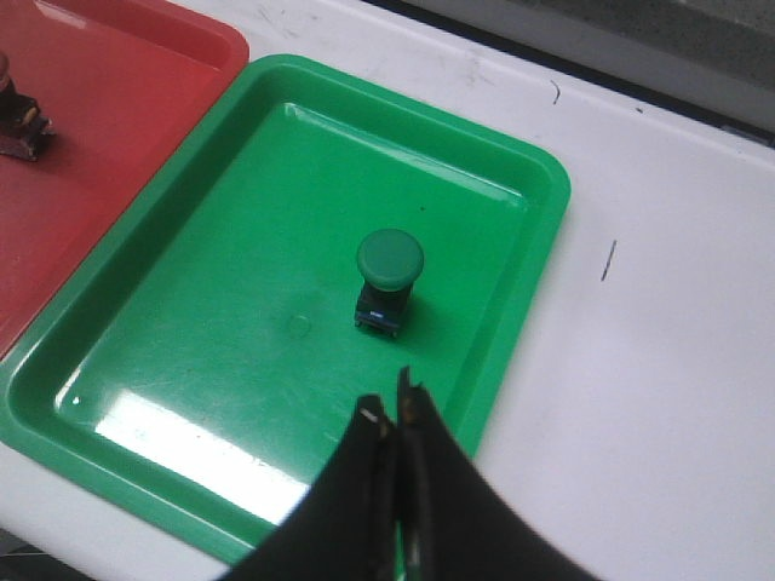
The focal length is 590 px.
Query: Give me the width of the green button, please. Give it in millimeters. Format: JSON
Result: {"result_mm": 36}
Query: Let me know the depth of the green button. Give it in millimeters. Format: JSON
Result: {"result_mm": 330}
Query: At what distance from the camera does the green tray at (x=189, y=378) appear? Give it in millimeters. Format: JSON
Result: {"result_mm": 363}
